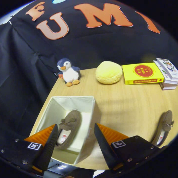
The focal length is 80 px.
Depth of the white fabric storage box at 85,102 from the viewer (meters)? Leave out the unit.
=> 0.300
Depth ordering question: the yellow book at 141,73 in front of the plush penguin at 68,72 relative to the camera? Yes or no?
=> yes
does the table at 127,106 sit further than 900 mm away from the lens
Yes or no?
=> no
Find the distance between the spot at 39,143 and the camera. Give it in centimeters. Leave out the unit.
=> 6.3
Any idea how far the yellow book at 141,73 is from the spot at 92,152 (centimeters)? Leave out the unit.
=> 53.7
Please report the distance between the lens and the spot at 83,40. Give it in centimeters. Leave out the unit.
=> 53.6
